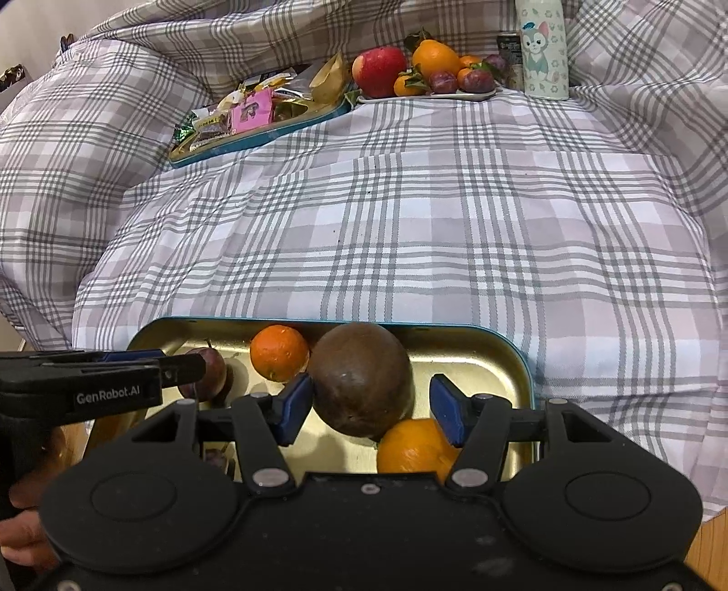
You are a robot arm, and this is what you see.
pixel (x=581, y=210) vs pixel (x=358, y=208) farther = pixel (x=358, y=208)
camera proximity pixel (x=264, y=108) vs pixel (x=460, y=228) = pixel (x=460, y=228)
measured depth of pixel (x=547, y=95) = 0.34 m
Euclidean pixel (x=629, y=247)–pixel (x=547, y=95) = 0.27 m
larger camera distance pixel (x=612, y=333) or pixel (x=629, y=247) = pixel (x=629, y=247)
